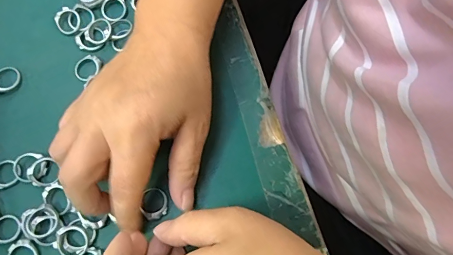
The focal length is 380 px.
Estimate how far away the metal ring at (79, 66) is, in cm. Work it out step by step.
Edges: (75, 76), (99, 59)
True span ≈ 2.3 cm
Span in pixels = √((99 - 75)² + (76 - 59)²) = 29 px
Distance = focal length · true span / span in pixels = 380 · 2.3 / 29 = 30.1 cm
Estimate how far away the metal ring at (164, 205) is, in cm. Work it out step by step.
Edges: (154, 187), (154, 220)
True span ≈ 2.2 cm
Span in pixels = 220 - 187 = 33 px
Distance = focal length · true span / span in pixels = 380 · 2.2 / 33 = 25.3 cm
